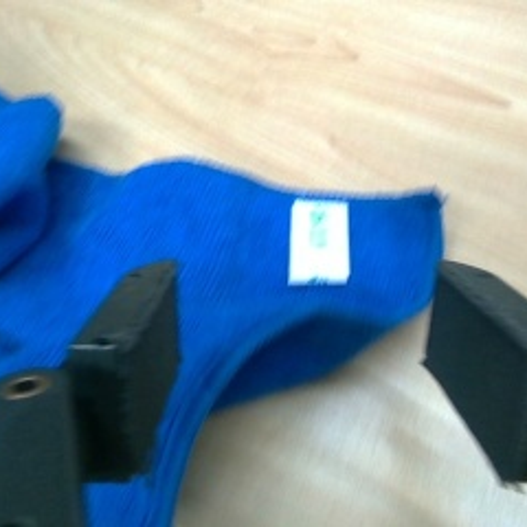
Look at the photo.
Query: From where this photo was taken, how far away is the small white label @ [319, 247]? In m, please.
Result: approximately 0.176 meters
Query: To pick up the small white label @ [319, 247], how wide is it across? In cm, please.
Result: approximately 2.1 centimeters
